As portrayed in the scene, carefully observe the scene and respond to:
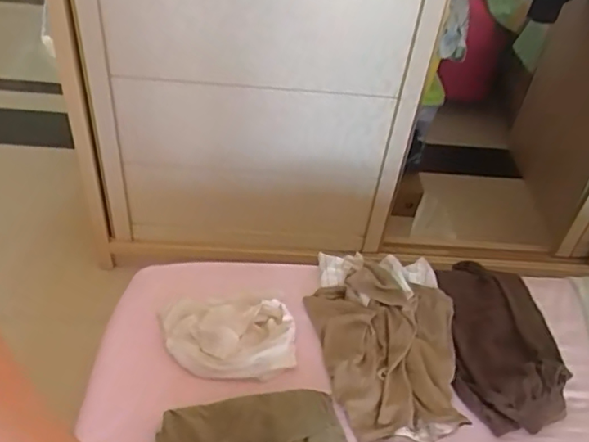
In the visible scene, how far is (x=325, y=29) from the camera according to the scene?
4.061 feet

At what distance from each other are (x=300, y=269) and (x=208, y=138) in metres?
0.476

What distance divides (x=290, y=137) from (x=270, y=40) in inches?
10.82

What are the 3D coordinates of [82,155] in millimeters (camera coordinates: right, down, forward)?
(-545, -169, 1437)

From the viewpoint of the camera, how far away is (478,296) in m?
1.103

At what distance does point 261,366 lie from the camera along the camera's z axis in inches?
36.16

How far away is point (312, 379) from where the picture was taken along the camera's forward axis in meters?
0.918

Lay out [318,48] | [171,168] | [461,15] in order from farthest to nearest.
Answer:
1. [461,15]
2. [171,168]
3. [318,48]

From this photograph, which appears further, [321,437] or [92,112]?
[92,112]

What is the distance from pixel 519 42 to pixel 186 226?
61.70 inches

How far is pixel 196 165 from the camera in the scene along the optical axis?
4.815ft

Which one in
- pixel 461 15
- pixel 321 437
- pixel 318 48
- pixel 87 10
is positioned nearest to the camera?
pixel 321 437

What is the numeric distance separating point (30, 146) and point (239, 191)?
110.1cm

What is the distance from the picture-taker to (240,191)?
1530mm

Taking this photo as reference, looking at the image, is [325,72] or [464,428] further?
[325,72]

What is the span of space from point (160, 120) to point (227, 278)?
1.582 feet

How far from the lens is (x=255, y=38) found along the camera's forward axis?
3.991 ft

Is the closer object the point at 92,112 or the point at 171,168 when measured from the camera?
the point at 92,112

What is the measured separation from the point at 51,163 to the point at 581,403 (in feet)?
6.422

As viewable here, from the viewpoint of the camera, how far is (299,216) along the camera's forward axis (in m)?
1.580

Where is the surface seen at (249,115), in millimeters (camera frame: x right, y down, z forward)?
(-112, -261, 1382)

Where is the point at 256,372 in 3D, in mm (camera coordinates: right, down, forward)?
(-62, 248, 916)

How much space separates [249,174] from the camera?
1.498 m
